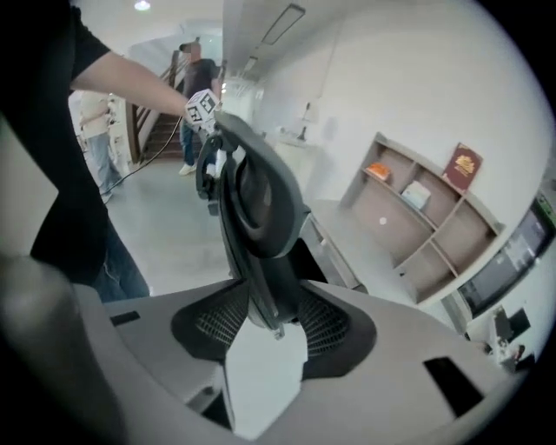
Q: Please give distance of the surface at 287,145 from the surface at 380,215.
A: 95.7 centimetres
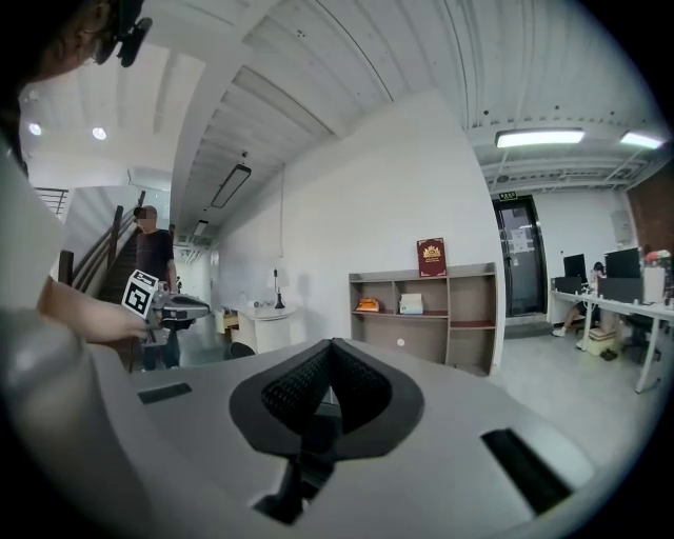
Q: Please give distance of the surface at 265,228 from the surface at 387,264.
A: 179.8 centimetres
